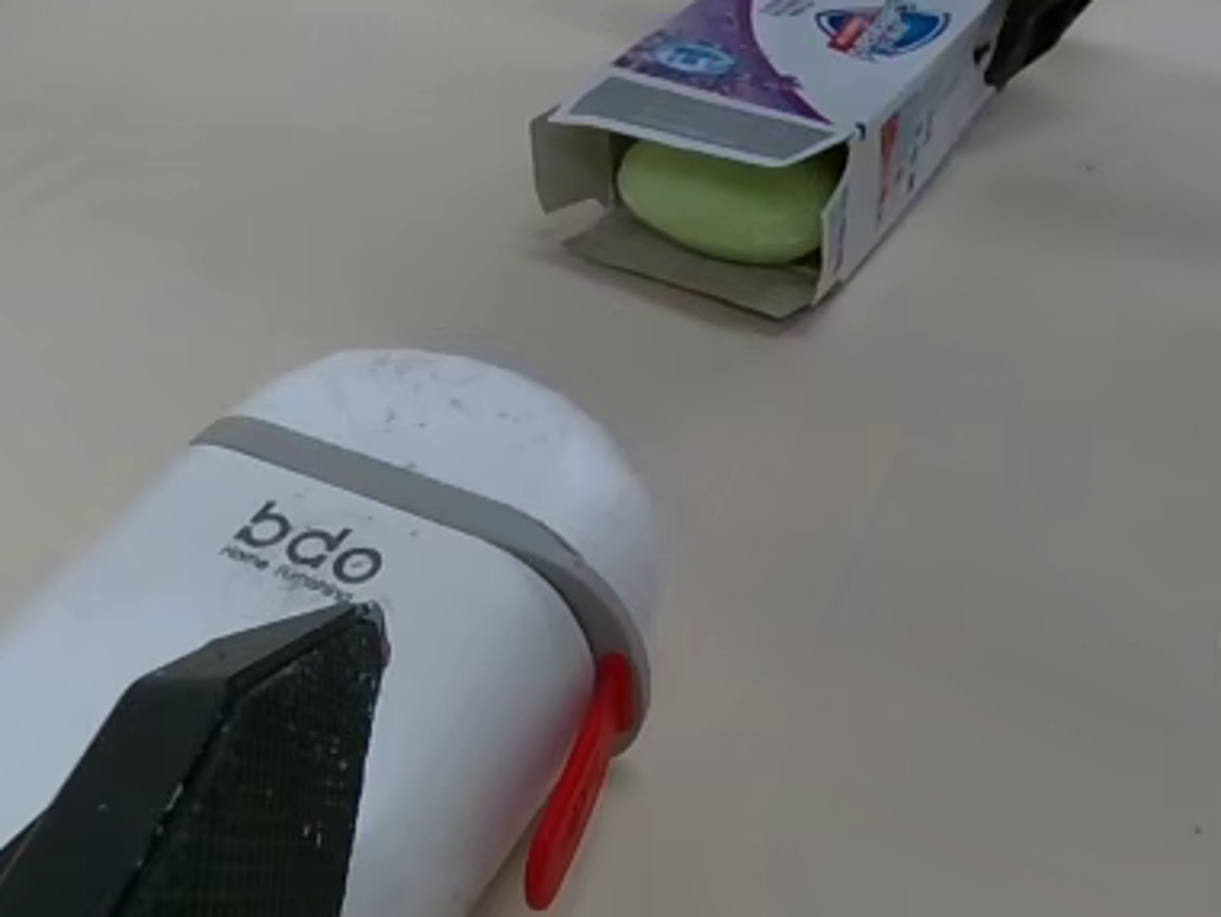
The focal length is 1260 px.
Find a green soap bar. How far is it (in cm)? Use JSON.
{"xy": [735, 210], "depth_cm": 25.2}
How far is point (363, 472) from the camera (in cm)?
15.9
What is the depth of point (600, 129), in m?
0.261
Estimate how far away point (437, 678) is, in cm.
13.9
